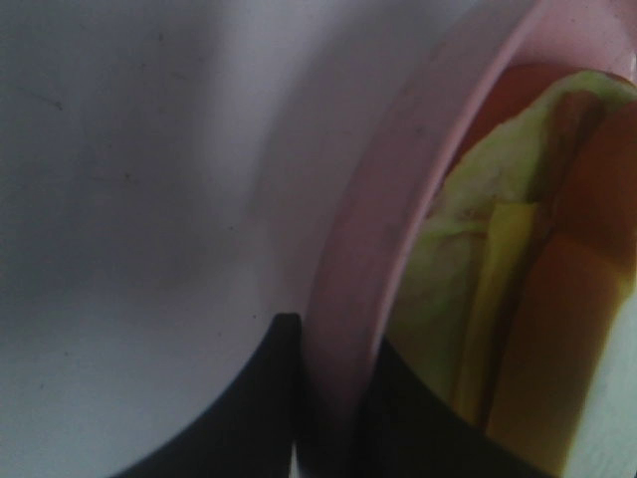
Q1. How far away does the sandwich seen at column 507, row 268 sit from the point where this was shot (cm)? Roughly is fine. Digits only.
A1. 11

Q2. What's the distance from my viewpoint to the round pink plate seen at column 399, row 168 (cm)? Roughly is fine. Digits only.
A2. 8

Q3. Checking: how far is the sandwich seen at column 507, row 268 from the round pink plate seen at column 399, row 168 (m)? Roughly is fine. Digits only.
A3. 0.05

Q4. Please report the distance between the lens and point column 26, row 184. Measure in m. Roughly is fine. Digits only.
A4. 0.12

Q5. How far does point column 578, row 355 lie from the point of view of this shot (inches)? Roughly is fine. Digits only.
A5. 4

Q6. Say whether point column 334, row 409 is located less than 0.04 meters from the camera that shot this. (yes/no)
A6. No.

